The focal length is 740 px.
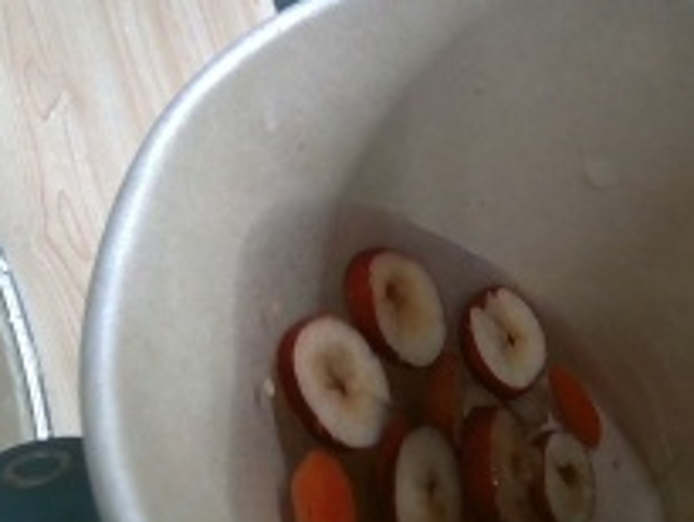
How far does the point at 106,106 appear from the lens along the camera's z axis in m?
0.406

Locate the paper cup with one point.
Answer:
(573, 286)

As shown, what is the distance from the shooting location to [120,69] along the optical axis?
0.420m

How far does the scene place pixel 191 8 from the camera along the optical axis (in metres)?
0.474

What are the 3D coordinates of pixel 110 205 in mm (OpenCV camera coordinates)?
(-116, -28, 384)

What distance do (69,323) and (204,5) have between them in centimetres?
23.6

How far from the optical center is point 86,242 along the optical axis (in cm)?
36.9

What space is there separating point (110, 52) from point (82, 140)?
0.200 feet

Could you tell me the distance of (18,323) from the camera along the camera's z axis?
7.93 inches

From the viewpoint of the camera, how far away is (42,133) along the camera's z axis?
1.232 ft

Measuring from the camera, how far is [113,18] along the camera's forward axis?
43.1 centimetres

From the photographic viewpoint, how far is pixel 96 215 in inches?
14.88

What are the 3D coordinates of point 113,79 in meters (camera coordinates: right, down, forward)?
(-0.124, -0.098, 0.416)
